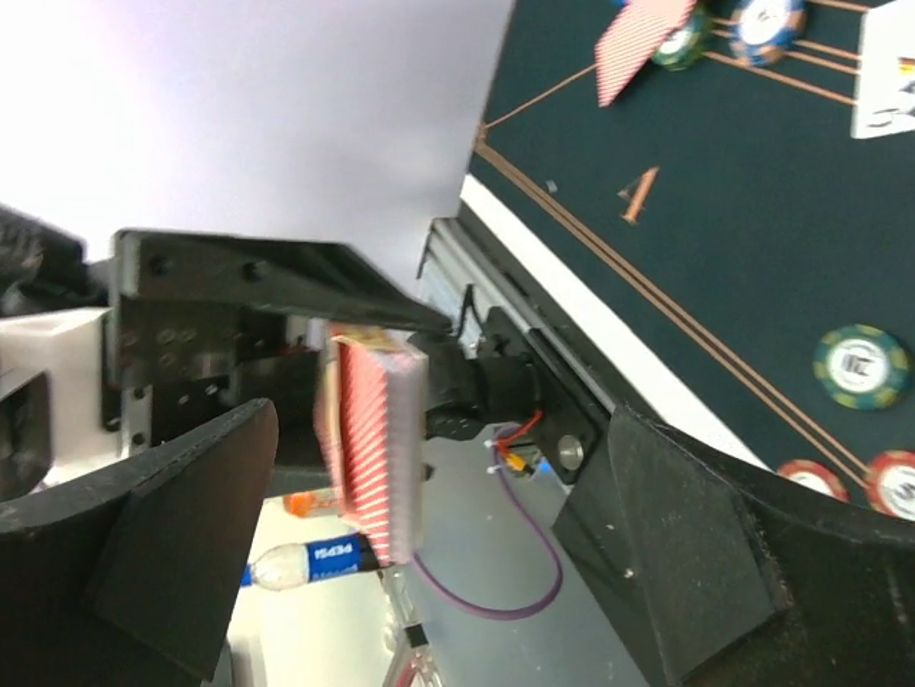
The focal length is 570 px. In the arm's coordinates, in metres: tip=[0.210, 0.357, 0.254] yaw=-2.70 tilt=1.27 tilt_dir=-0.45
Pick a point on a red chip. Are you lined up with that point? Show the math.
Red chip: at (808, 473)
Where the gripper would land, going straight down: (911, 376)
Offset right in the picture ≈ -0.052 m
Offset up in the picture ≈ -0.058 m
Picture right, in the arm's axes = (cos(yaw), sin(yaw)) = (cos(-2.70), sin(-2.70)) = (-0.904, -0.427)
Picture up, in the arm's axes = (-sin(yaw), cos(yaw)) = (0.427, -0.904)
Move = offset right · picture right + offset up · picture up = -0.052 · (-0.904, -0.427) + (-0.058) · (0.427, -0.904) = (0.022, 0.075) m
Goal = tip + move = (0.210, 0.357) + (0.022, 0.075) = (0.232, 0.432) m
Length of the move = √(0.022² + 0.075²) = 0.078 m
Lined up (within 0.02 m)? 0.078 ≥ 0.02, so no
